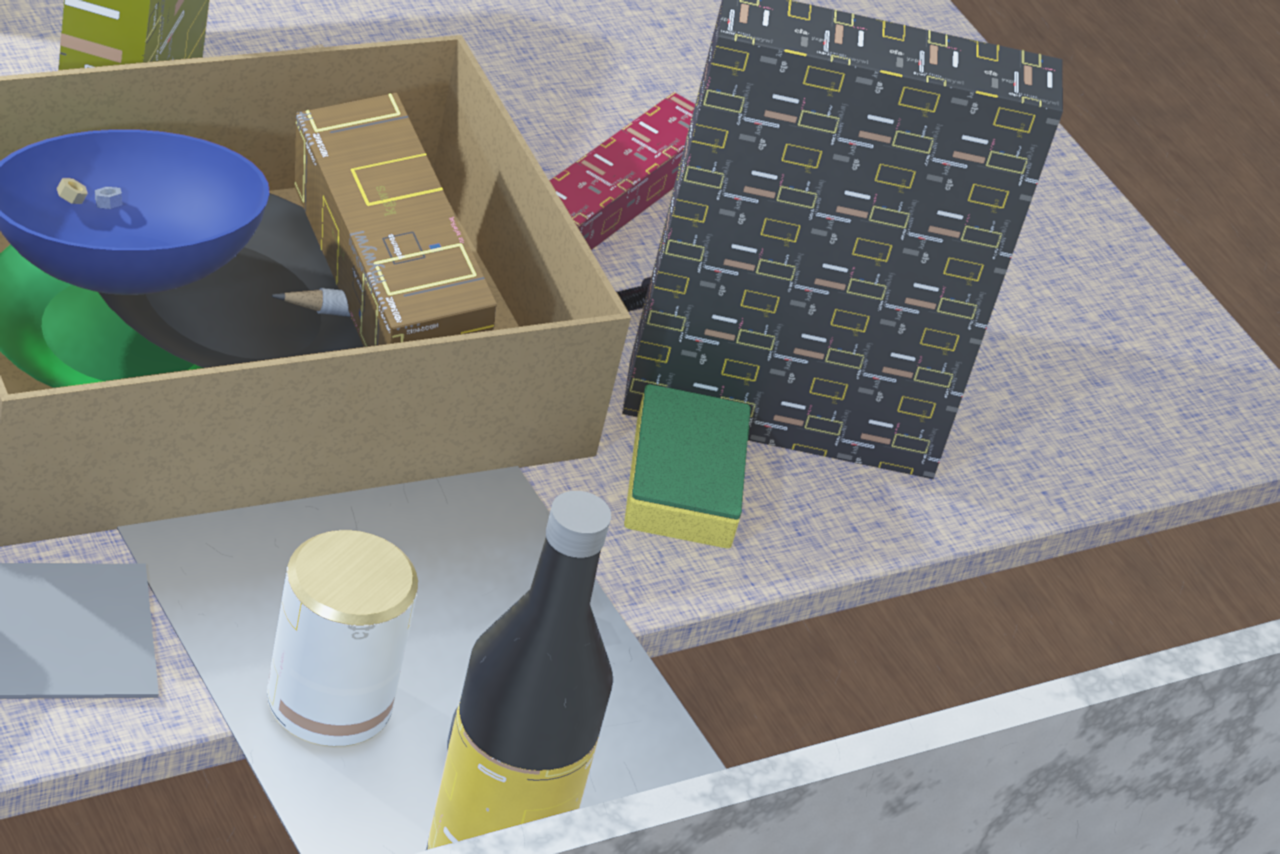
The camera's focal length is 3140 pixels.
1. is the camera less than 1 meter away from the nut at column 108, row 197
(Y/N)
N
2. The bowl at column 151, row 212 is how far from the camera?
~2.02 meters
3. Give an estimate of the distance between the bowl at column 151, row 212 and the nut at column 108, row 197.
~0.03 meters
4. How far into the scene is the box at column 843, row 227, counting from the camera?
~1.96 meters
5. What's the depth of the surface at column 145, row 368 in this frame?
~2.01 meters
6. What is the distance between the camera and the surface at column 193, row 287?
~2.03 meters
7. what depth is the surface at column 881, row 362 at
~2.03 meters
8. Estimate the camera's range to the surface at column 105, row 125.
~2.08 meters
